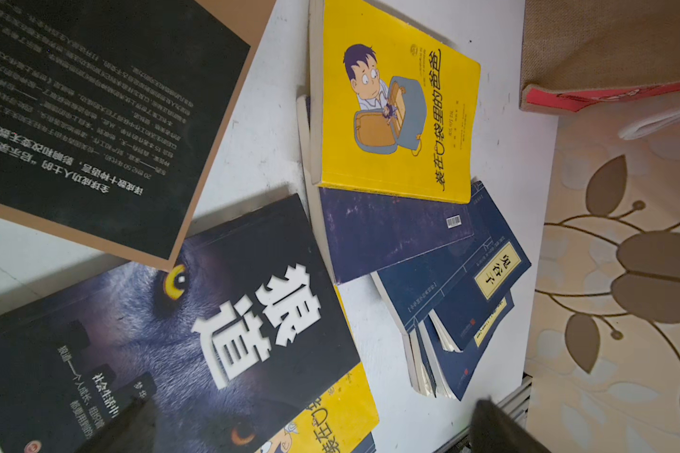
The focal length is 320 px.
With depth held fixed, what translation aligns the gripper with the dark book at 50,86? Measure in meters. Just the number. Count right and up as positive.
(-0.130, 0.079)
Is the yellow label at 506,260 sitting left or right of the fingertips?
right
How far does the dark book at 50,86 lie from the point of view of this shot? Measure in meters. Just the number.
0.157
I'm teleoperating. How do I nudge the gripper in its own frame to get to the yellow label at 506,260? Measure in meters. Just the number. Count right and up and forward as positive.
(0.257, -0.130, 0.302)
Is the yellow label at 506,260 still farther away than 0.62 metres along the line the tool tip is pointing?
Nope
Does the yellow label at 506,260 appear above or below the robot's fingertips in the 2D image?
Above
